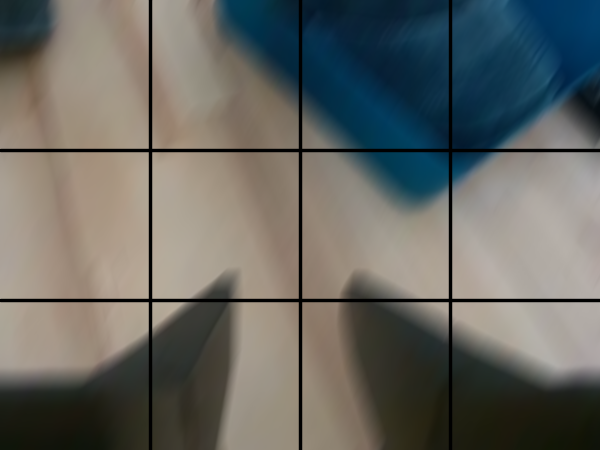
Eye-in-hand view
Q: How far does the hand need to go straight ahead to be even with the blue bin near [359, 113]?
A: 0.173 meters
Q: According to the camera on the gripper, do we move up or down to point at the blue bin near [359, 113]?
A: up
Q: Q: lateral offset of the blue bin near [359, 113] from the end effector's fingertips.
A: right 0.055 meters
